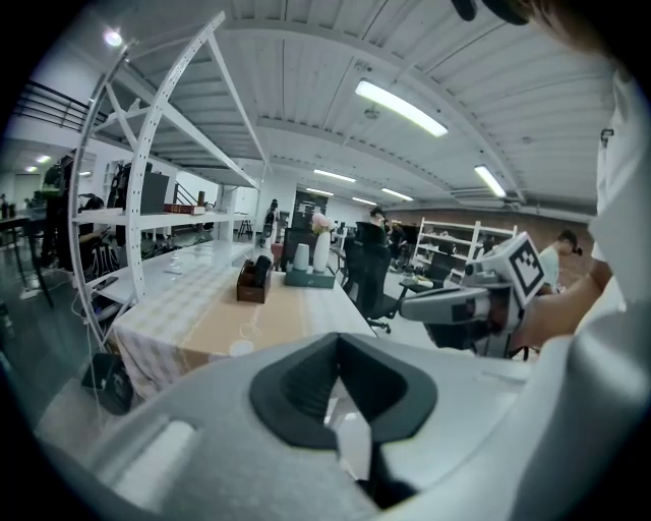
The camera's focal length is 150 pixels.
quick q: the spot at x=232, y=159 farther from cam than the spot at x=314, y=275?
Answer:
yes
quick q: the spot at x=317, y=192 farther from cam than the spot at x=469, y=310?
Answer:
yes
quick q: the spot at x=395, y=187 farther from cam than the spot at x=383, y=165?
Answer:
yes
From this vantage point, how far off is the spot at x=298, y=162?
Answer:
It's about 4.17 m away.
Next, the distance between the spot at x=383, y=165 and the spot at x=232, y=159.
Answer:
Roughly 3.31 m.
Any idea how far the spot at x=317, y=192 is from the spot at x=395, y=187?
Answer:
Approximately 2.61 m.
